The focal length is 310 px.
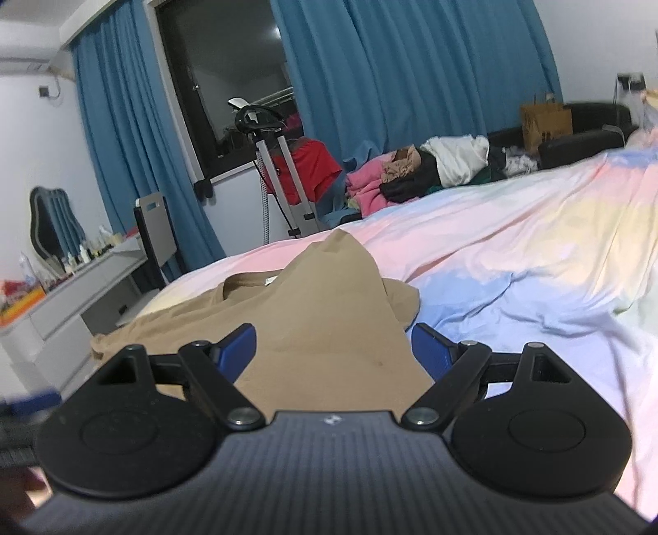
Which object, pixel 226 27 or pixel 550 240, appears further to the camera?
pixel 226 27

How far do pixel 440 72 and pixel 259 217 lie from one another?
1.345 m

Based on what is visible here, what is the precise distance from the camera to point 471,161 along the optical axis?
3.497 ft

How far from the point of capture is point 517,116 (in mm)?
1438

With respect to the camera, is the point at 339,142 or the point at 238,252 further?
the point at 238,252

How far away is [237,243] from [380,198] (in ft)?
3.235

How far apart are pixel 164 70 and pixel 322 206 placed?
1424mm

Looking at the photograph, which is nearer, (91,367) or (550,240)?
(550,240)

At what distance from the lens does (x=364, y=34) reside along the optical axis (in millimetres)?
1319

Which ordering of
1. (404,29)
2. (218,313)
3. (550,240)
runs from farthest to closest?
(404,29) → (218,313) → (550,240)

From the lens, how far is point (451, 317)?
0.317 meters

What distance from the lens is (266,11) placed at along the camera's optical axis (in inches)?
56.27

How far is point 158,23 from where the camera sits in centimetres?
139.5

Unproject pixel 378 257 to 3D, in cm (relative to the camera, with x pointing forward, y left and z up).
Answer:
(46.9, -6.6, -0.1)

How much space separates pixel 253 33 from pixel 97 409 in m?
2.094

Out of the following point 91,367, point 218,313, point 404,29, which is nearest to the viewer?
point 218,313

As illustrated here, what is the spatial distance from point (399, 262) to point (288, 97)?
159.2 cm

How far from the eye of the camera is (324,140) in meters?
1.523

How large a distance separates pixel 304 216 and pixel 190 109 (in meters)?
1.166

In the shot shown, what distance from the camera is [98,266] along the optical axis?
1168 mm

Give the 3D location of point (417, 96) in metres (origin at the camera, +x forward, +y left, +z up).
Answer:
(1.452, -0.446, 0.864)

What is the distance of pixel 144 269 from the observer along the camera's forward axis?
1773mm

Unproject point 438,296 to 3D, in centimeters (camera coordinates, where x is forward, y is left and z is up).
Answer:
(36.1, -12.8, -4.9)
